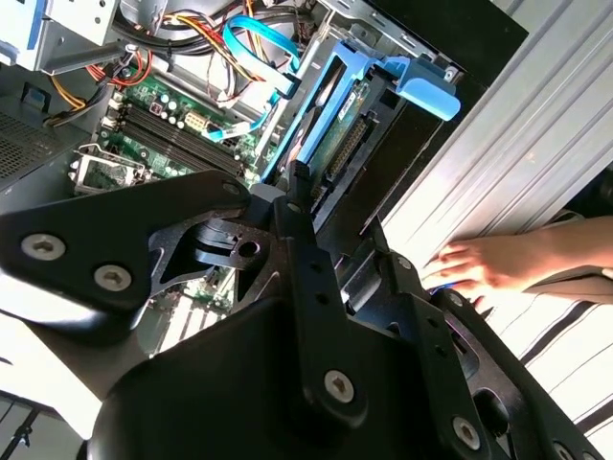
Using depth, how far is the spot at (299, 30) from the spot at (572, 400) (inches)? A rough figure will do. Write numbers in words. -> twenty-four inches
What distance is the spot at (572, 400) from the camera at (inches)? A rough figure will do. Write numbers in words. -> twenty-one inches
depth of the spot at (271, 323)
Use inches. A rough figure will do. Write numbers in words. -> three inches
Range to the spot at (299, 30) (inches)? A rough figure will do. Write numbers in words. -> thirteen inches
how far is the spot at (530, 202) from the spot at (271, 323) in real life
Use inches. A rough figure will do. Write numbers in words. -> nineteen inches
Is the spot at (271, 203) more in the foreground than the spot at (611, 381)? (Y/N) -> Y
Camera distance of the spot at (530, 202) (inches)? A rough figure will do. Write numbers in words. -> eighteen inches
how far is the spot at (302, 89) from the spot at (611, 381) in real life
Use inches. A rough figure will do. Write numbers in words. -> twenty-two inches
